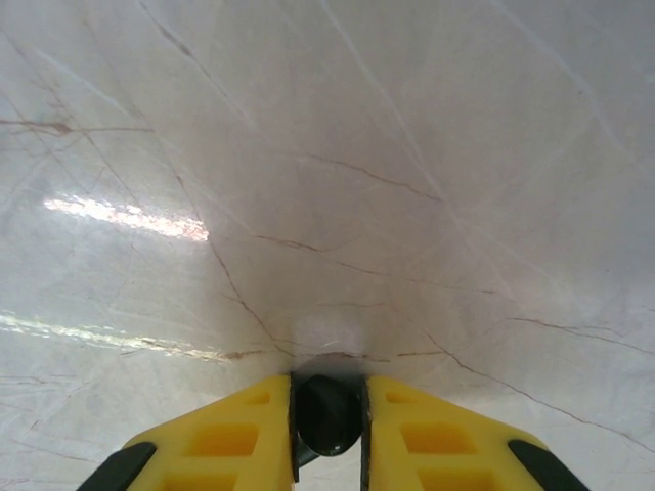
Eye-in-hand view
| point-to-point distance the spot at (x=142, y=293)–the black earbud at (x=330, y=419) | 4.6 cm |
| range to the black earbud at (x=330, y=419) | 8.4 cm |
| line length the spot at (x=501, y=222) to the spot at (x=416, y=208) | 1.6 cm |
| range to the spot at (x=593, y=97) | 6.0 cm |
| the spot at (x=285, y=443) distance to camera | 6.4 cm |
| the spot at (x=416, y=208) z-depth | 7.0 cm |
